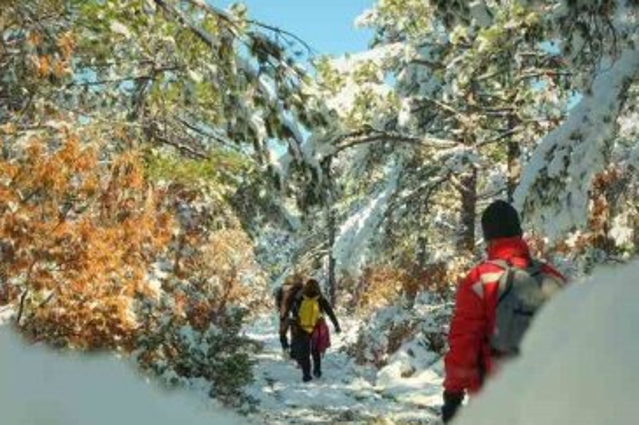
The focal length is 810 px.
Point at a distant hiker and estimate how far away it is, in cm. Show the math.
Pixel: (494, 306)
Opposite edges: (449, 422), (517, 210)
Span in the image = sqrt((517 - 449)^2 + (422 - 210)^2) = 223 px
Real span ≈ 117.5 cm
Distance from the camera = focal length * real span / span in the image = 810 * 117.5 / 223 = 426.8 cm
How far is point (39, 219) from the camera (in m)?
5.965
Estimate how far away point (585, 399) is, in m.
1.367
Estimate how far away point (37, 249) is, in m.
5.986
